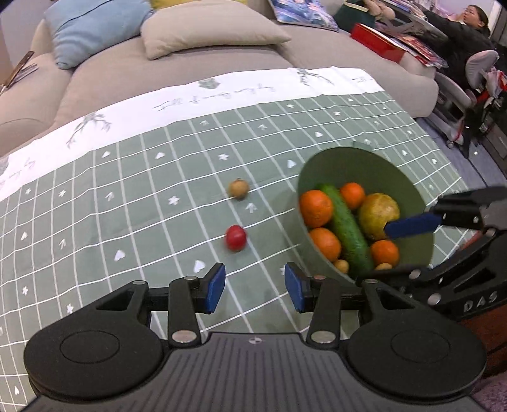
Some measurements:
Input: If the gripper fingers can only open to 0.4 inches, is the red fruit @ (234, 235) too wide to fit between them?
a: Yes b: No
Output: a
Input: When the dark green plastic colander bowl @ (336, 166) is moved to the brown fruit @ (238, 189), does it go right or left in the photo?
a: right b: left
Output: b
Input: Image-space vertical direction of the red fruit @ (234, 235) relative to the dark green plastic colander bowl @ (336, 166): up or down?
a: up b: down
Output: b
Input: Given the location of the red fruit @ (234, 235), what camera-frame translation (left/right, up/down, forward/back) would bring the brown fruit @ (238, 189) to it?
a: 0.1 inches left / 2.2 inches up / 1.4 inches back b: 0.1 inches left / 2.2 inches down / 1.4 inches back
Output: b
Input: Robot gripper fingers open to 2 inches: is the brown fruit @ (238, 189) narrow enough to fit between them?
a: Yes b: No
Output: a
